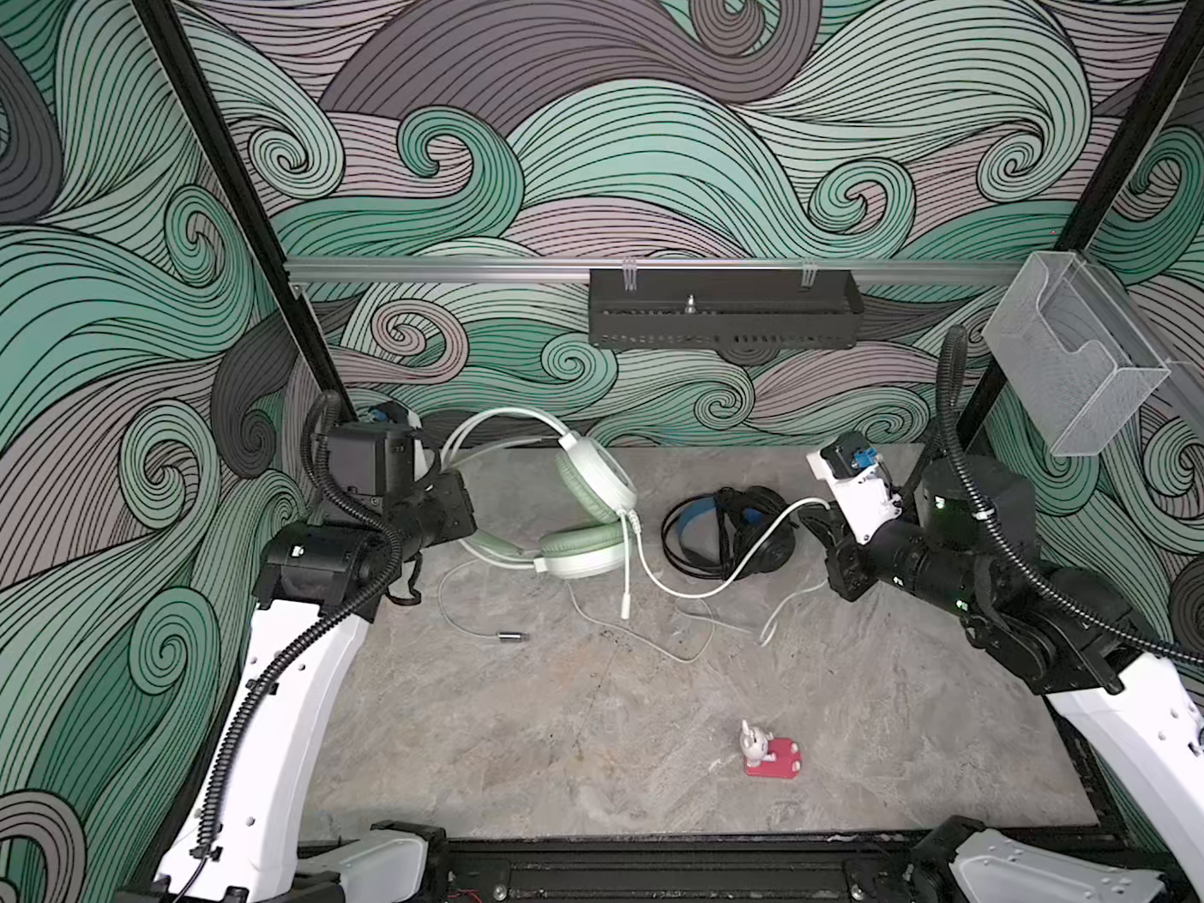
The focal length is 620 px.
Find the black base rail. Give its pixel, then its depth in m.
(888, 869), 0.759 m
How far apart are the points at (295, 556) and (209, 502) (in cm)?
51.6
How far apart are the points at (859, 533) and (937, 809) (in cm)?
51.3
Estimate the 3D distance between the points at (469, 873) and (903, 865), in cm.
52.9
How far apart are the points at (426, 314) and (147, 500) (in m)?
0.512
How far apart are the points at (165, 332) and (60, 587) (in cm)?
32.6
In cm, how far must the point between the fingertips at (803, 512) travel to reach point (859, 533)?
10.6
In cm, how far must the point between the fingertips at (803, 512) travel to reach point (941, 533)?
19.2
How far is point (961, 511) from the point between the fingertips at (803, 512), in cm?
21.3
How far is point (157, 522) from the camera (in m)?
0.750
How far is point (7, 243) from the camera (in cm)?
56.7
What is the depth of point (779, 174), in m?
0.893
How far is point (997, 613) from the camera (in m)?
0.436
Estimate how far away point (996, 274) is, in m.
0.988
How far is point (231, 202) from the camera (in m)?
0.882
